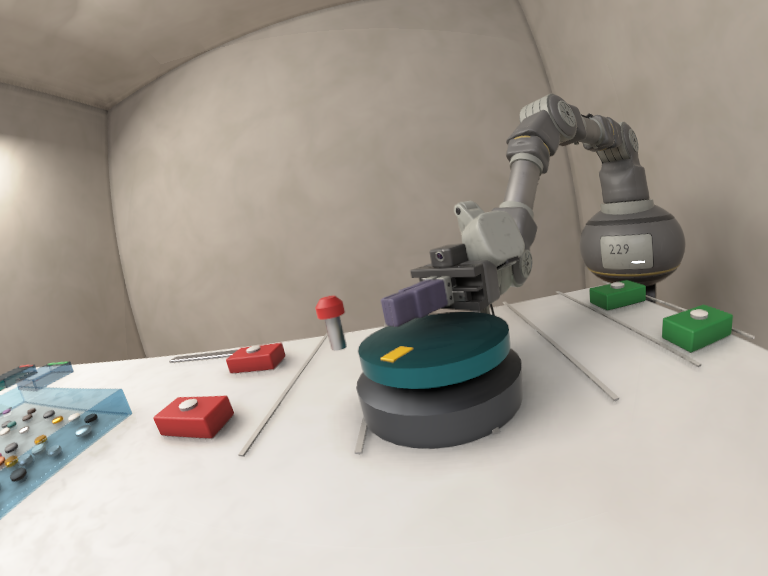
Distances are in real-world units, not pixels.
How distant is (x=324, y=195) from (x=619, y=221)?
1.629 meters

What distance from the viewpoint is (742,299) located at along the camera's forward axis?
64.6 cm

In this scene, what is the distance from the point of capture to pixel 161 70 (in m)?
1.757

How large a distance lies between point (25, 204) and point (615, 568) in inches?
109.16

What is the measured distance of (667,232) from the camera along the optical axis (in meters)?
0.606

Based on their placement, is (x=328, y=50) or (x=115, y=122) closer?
(x=328, y=50)

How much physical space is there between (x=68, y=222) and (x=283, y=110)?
5.864 feet

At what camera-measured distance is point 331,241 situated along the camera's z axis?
1987 mm

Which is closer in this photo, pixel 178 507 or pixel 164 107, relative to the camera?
pixel 178 507

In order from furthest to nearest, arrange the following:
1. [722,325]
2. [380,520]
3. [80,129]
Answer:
1. [80,129]
2. [722,325]
3. [380,520]

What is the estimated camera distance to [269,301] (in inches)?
82.18

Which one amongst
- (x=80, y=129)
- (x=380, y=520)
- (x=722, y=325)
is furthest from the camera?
(x=80, y=129)

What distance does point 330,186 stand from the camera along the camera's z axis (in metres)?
1.925

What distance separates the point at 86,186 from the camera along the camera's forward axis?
1751mm

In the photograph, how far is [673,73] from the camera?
0.702 m

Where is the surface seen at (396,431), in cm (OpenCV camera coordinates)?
(1.1, 12.2, 26.4)

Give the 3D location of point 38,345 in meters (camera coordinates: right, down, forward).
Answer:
(-2.171, 0.361, 1.235)

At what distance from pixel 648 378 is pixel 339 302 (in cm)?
32.6

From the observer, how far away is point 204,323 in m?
2.158

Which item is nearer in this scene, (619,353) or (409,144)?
(619,353)

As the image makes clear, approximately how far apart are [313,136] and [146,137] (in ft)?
4.716

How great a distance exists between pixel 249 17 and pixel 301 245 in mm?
1655

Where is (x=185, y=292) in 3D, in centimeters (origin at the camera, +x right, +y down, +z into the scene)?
(-145.6, 3.3, 212.5)
